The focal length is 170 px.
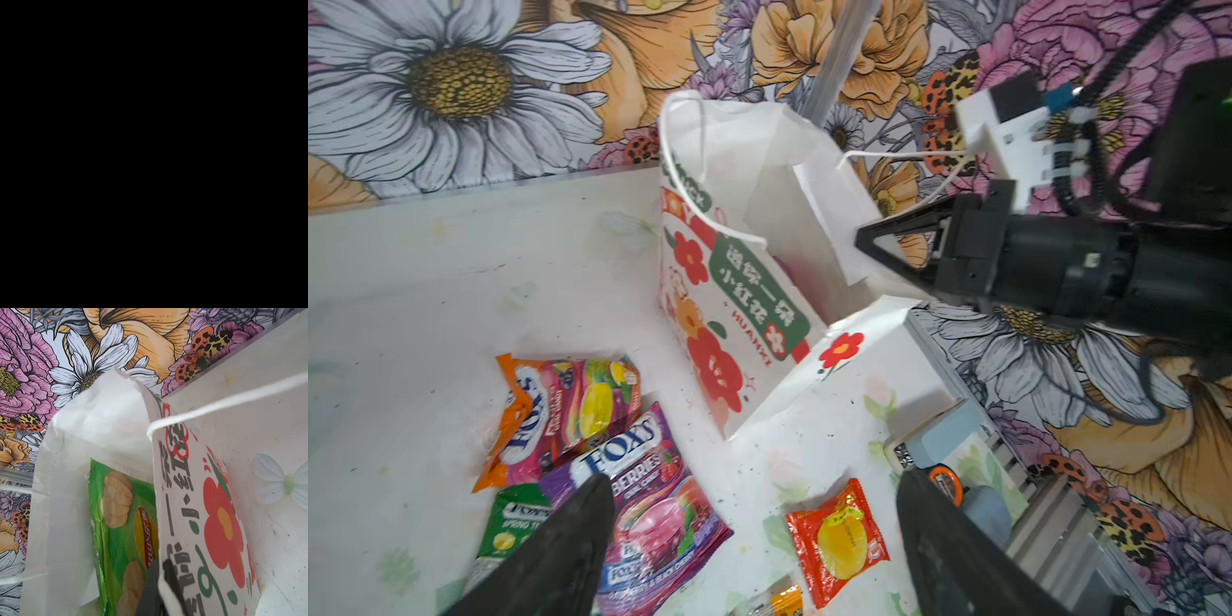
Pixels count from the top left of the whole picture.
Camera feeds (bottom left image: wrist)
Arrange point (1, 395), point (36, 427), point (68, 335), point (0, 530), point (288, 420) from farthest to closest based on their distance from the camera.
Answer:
1. point (0, 530)
2. point (36, 427)
3. point (1, 395)
4. point (68, 335)
5. point (288, 420)

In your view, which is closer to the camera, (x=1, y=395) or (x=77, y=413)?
(x=77, y=413)

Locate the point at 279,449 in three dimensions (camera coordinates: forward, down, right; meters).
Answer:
(0.281, -0.019, 0.211)

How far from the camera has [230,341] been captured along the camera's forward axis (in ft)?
1.321

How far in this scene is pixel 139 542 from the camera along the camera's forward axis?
0.577ft

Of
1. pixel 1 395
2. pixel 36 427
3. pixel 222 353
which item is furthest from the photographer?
pixel 36 427

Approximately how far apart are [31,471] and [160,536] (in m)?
0.957

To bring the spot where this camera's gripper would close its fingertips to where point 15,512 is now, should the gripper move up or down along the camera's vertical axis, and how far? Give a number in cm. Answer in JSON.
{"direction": "down", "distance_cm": 15.7}

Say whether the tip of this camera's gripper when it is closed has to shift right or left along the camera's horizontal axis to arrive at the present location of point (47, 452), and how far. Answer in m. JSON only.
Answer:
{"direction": "left", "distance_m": 0.115}

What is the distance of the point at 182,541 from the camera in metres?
0.098

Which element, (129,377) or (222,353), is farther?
(222,353)

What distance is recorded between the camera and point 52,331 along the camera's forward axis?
0.359 m

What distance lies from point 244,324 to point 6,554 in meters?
1.069

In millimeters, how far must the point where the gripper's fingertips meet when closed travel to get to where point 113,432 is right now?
145

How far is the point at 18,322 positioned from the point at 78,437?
0.307 metres

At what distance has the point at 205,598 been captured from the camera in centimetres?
9.9

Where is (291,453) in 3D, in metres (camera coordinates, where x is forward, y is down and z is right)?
(0.269, -0.011, 0.222)

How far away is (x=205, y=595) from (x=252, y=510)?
224 mm

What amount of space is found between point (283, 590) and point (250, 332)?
469 mm

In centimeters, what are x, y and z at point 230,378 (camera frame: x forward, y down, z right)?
(37.9, -16.9, 16.8)

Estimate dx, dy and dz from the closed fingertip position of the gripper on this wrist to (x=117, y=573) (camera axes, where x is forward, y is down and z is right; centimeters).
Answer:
(5.8, 3.8, -3.5)

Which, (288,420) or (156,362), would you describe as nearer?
(288,420)

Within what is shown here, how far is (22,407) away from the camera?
0.513 meters

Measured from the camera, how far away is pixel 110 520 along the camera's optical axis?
6.59 inches

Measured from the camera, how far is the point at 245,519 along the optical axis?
28.1cm

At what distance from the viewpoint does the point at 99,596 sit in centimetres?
14.0

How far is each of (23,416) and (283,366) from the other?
2.204 ft
